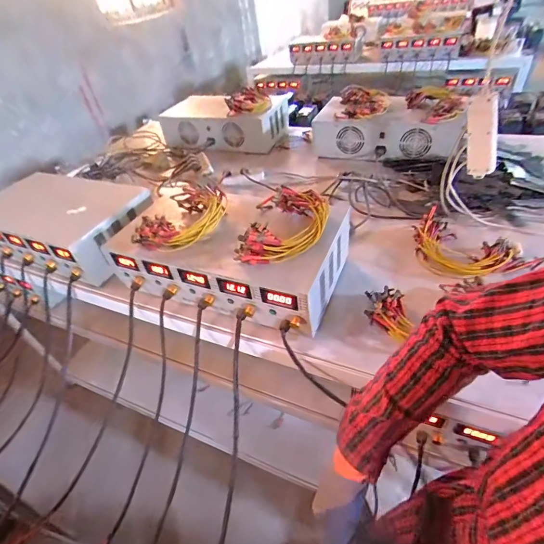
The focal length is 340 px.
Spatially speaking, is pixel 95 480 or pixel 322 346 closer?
pixel 322 346

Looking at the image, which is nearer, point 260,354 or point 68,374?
point 260,354

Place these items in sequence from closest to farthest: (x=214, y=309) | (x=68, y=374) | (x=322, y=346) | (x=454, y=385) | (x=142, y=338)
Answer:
(x=454, y=385), (x=322, y=346), (x=214, y=309), (x=142, y=338), (x=68, y=374)

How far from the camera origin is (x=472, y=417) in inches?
23.10

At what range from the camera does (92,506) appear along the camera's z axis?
1341 millimetres

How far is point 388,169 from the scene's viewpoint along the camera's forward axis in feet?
4.087

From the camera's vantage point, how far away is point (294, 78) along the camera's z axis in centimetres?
259.1

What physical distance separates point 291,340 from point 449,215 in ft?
1.941

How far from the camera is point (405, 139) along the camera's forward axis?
1176mm

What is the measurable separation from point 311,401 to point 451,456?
0.313 m

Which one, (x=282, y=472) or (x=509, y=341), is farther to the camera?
(x=282, y=472)

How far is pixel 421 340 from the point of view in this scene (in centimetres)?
44.7

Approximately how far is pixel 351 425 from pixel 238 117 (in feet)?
4.020

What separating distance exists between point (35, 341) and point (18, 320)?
0.428ft

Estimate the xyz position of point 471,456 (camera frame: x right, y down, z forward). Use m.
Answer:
(0.408, 0.377, 0.692)

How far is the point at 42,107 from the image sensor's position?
2.052m

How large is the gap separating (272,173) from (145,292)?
66.4 cm

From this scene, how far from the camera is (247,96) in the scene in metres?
1.389

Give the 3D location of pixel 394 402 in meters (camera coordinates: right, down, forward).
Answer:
(0.160, 0.171, 0.441)

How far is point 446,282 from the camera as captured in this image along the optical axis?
0.763m

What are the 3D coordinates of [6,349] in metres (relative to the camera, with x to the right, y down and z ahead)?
(-1.169, 0.343, 1.489)

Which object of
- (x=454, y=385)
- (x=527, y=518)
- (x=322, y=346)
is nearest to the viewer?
(x=527, y=518)

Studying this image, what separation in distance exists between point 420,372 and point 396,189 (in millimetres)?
800
